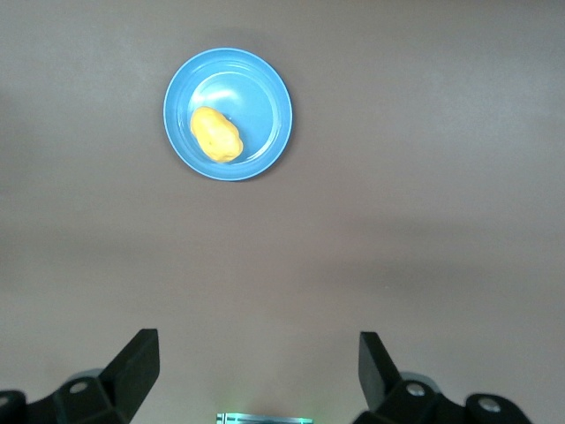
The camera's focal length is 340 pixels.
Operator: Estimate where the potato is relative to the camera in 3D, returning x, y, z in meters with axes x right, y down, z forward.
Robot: (-0.101, -0.117, 0.506)
